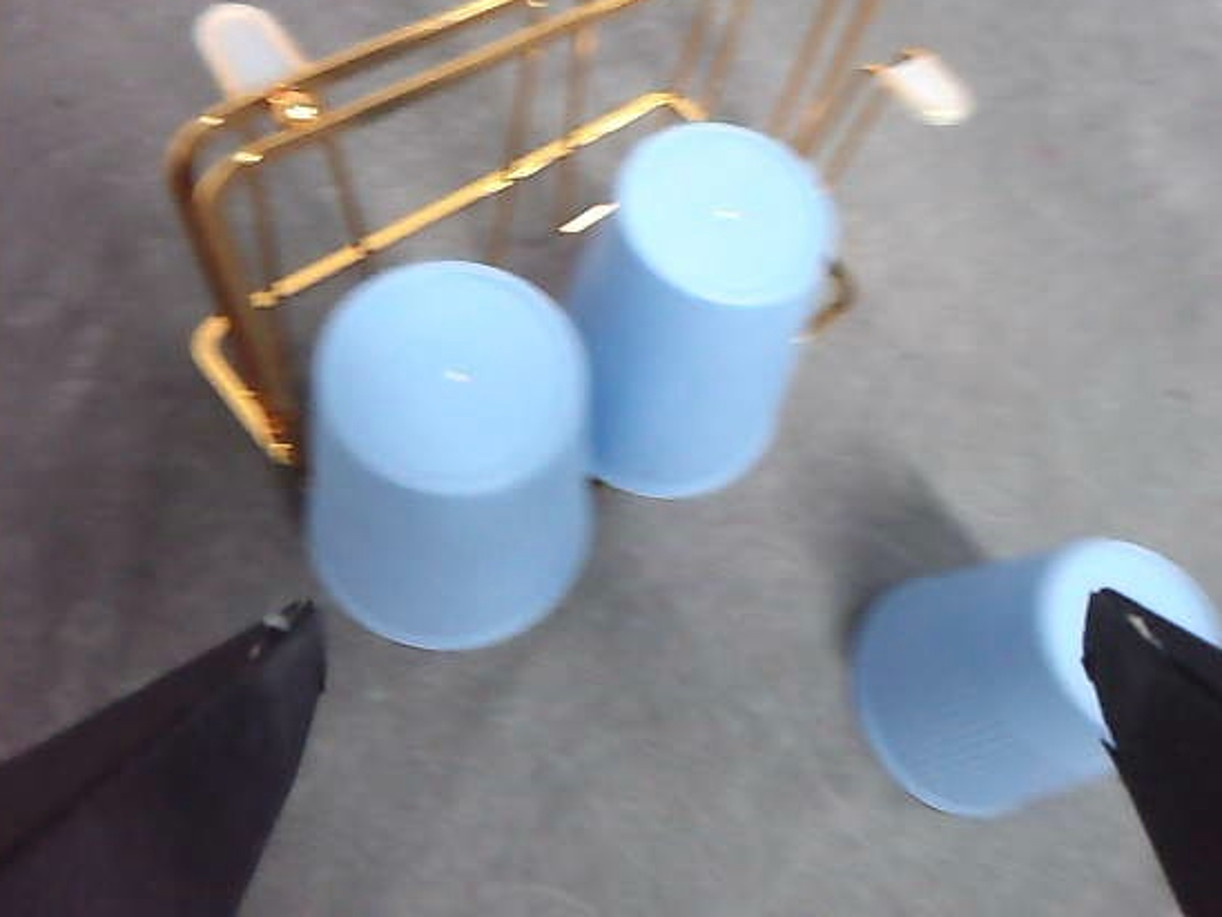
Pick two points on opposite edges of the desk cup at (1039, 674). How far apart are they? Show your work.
True size ≈ 6.8 cm
Edges: (1014, 557), (1065, 788)
Size in pixels = √((1065 - 1014)² + (788 - 557)²) = 237 px
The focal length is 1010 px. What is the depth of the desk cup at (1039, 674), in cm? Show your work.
Distance = focal length · true size / size in pixels = 1010 · 6.8 / 237 = 29.0 cm
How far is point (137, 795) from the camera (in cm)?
8.9
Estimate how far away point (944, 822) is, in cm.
35.9
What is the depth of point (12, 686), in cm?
30.8
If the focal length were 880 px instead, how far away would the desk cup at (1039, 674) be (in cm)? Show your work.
Distance = focal length · true size / size in pixels = 880 · 6.8 / 237 = 25.2 cm
